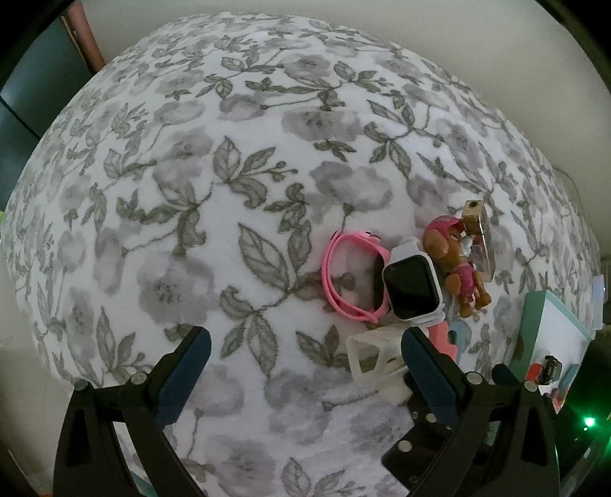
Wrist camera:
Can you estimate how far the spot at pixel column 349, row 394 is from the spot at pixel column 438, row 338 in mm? 76mm
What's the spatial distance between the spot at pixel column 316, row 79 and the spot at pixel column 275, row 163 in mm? 135mm
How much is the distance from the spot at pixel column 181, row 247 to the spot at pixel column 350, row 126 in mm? 184mm
